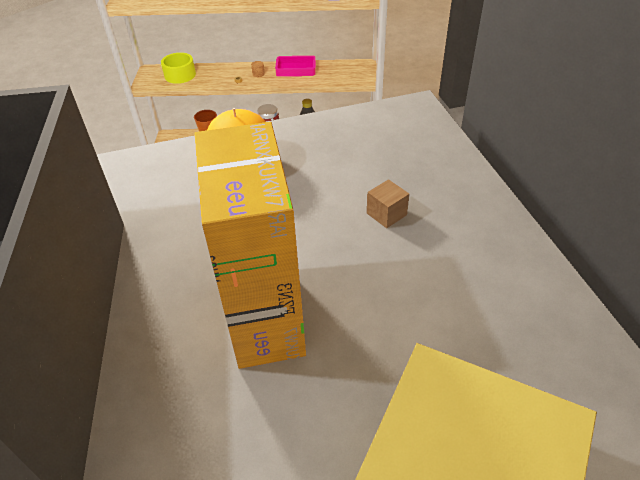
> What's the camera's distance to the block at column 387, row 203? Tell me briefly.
57.8cm.
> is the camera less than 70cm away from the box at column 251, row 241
Yes
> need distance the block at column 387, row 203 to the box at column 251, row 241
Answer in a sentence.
They're about 23.3cm apart.
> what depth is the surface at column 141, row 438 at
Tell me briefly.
Roughly 44.5cm.
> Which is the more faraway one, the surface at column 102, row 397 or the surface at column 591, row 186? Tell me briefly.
The surface at column 591, row 186.
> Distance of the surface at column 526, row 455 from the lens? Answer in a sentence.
It's 33.9cm away.
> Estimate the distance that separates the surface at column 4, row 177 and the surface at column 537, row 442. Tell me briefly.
Looks like 50.7cm.
